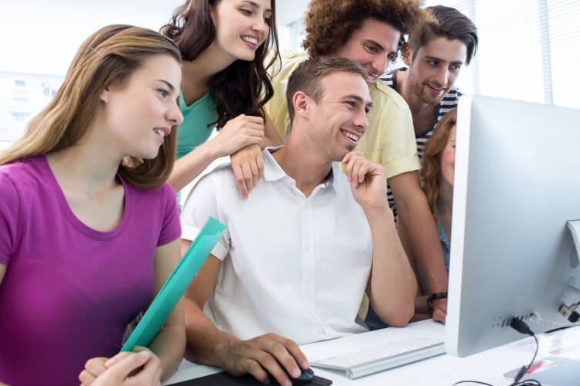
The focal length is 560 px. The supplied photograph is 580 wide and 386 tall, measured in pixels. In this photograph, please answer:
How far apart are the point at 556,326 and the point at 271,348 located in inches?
22.3

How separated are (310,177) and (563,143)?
0.85m

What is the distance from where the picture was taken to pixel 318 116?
1666mm

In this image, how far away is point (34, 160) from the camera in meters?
1.02

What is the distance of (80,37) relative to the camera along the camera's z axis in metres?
4.70

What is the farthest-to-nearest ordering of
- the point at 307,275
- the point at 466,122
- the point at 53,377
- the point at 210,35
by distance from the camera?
the point at 210,35 → the point at 307,275 → the point at 53,377 → the point at 466,122

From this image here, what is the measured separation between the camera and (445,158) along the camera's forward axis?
184 centimetres

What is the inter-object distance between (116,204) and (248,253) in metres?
0.44

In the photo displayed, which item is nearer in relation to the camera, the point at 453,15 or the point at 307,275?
the point at 307,275

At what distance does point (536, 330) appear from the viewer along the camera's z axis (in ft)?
3.14

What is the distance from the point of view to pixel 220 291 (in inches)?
59.3

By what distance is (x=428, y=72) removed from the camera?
2213 mm

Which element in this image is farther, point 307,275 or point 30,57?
point 30,57

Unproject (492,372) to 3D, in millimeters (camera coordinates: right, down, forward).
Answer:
(384, 341, 1062)

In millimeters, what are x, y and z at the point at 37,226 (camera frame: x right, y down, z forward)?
(-418, 55, 958)

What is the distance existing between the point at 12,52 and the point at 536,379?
177 inches

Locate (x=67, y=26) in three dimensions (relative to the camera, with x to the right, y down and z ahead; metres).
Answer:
(-1.79, -1.35, 4.61)

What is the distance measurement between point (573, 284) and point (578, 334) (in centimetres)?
43

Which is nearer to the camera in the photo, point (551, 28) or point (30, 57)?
point (551, 28)

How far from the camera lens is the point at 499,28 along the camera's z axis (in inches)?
150

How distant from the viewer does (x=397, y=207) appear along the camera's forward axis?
188 cm

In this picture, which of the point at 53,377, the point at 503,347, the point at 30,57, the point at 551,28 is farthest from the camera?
the point at 30,57

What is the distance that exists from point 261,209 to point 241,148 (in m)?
0.20
